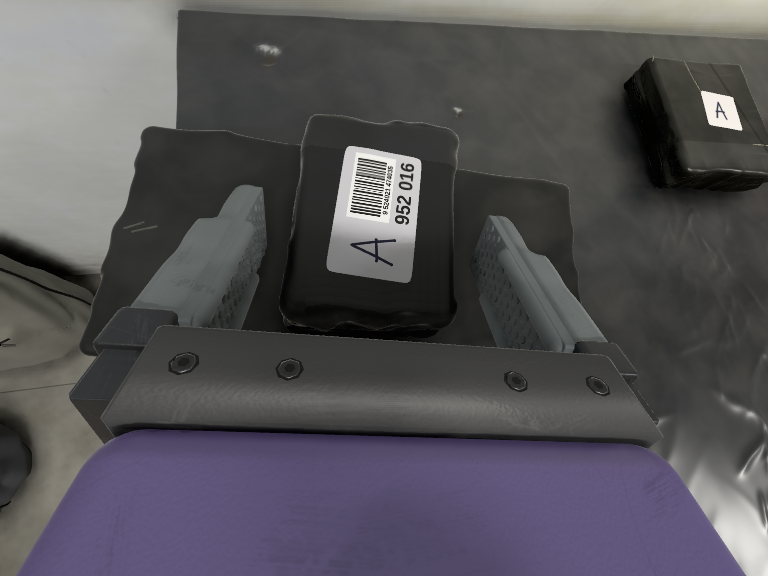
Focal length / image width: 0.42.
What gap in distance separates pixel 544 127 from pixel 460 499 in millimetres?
421

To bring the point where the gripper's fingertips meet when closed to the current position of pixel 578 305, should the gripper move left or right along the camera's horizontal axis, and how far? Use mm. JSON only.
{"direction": "right", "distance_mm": 64}

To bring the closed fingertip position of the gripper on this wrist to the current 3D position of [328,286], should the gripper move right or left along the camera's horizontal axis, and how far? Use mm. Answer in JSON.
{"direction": "left", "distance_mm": 19}

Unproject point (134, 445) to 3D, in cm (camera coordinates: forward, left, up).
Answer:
(4.7, 3.5, -2.2)

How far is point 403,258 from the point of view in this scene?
0.475ft

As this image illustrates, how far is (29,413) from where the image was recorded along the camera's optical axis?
854 millimetres

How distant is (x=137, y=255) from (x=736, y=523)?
0.484m

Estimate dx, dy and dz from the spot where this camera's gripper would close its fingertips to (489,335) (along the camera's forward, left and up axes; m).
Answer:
(0.038, -0.062, -0.052)

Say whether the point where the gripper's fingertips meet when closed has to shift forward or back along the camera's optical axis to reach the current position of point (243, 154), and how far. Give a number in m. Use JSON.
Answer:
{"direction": "forward", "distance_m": 0.046}

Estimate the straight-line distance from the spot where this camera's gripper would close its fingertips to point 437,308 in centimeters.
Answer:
4.4

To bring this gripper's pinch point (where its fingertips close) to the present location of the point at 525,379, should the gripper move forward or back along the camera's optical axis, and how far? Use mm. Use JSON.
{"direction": "back", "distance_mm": 84}

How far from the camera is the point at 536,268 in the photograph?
0.118 meters

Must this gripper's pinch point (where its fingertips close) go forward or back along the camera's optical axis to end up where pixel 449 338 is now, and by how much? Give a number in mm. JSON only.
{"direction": "forward", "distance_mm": 34}

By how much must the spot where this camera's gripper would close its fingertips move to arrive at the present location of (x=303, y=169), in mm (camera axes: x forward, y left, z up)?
(1, 32, 27)

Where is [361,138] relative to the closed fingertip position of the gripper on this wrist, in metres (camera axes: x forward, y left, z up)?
(0.007, 0.007, 0.044)

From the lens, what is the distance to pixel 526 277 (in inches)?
4.51

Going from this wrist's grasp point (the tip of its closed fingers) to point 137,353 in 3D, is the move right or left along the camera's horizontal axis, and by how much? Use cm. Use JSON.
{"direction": "left", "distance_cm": 4.7}

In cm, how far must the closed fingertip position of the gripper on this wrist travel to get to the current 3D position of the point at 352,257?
1.9

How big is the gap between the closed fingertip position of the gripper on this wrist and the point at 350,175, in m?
0.027

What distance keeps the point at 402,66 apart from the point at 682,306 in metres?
0.378
